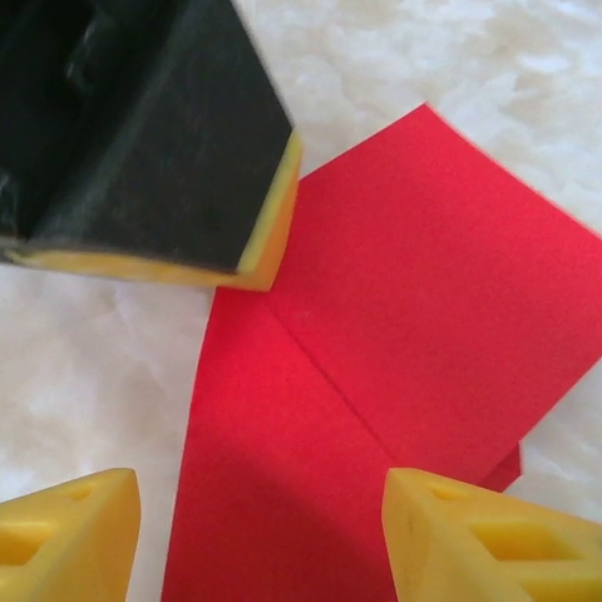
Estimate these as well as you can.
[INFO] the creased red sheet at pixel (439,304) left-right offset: Right: 2.3 in.
